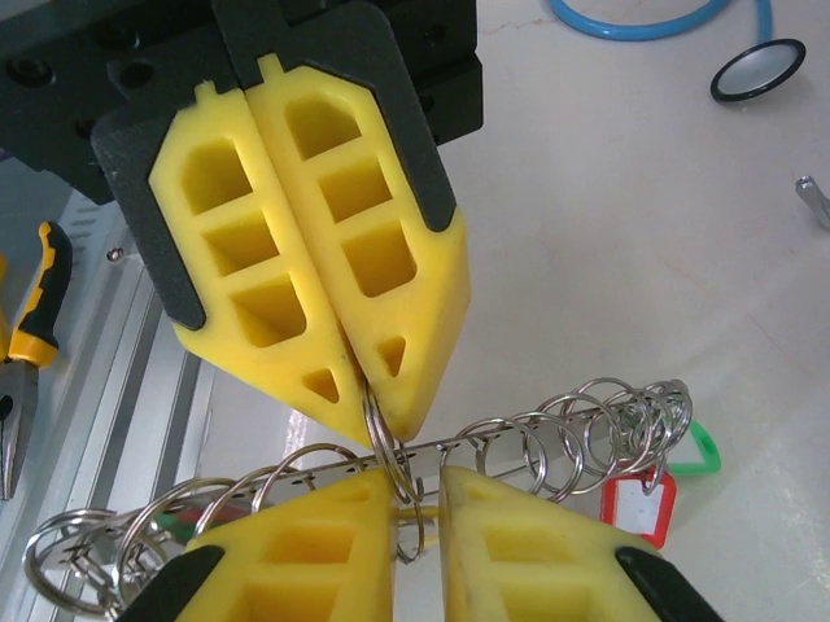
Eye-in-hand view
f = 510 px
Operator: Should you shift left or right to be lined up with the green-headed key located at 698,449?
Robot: Right
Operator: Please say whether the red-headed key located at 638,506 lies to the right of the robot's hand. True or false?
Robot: True
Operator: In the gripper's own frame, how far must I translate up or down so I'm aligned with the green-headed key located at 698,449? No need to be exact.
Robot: Down 0.06 m
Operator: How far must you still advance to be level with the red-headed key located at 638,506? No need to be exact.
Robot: About 0.05 m
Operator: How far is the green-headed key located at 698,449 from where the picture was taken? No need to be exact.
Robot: About 0.19 m
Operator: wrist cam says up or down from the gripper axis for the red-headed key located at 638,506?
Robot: Down
